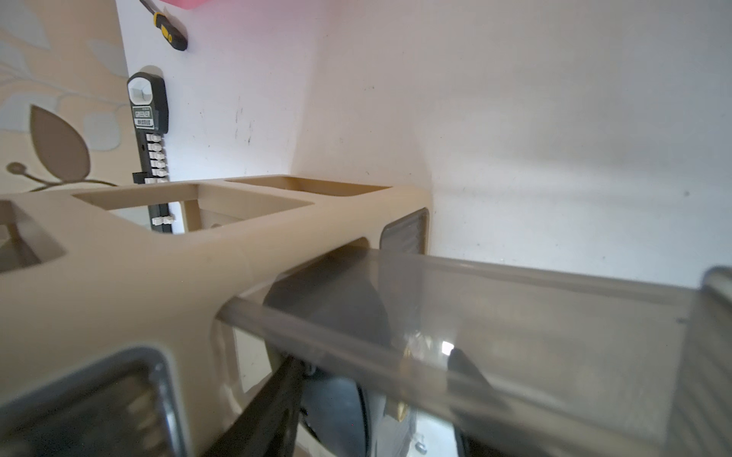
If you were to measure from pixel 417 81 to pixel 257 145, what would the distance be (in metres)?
0.17

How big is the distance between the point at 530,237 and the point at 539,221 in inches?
0.40

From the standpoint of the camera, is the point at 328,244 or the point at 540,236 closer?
the point at 328,244

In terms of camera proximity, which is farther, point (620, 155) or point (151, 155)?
point (151, 155)

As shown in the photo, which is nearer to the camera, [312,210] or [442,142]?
[312,210]

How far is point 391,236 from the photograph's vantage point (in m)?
0.14

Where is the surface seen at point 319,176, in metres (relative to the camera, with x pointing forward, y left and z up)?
(0.227, 0.044, 0.040)

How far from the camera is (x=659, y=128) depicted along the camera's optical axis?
0.12 m

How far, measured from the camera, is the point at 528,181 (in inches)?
5.79

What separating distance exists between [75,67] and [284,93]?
0.47m

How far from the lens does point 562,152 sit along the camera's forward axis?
0.448 feet

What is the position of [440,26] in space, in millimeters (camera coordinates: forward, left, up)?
(156, -43, 113)

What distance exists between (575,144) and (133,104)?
0.51 m

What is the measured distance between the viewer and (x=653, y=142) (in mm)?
119

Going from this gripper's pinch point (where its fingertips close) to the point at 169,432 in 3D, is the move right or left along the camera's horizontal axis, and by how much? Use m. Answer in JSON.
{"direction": "left", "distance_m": 0.049}

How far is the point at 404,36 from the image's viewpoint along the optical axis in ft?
0.55

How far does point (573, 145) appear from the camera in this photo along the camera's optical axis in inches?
5.27

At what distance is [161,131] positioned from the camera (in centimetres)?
34.5

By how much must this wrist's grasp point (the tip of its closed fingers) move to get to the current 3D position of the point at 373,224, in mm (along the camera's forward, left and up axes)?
(27, -2, 51)

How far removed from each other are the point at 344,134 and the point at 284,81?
78 mm

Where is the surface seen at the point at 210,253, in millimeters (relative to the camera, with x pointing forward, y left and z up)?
(68, 42, -7)

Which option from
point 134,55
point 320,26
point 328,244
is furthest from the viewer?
point 134,55

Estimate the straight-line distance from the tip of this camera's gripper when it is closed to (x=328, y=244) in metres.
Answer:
0.05

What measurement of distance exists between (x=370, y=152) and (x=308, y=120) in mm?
68

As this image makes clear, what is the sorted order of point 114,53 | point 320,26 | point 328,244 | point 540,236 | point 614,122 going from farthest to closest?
point 114,53 → point 320,26 → point 540,236 → point 614,122 → point 328,244

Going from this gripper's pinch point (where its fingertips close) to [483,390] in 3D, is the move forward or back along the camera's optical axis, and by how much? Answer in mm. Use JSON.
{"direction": "back", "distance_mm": 36}

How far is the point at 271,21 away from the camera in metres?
0.22
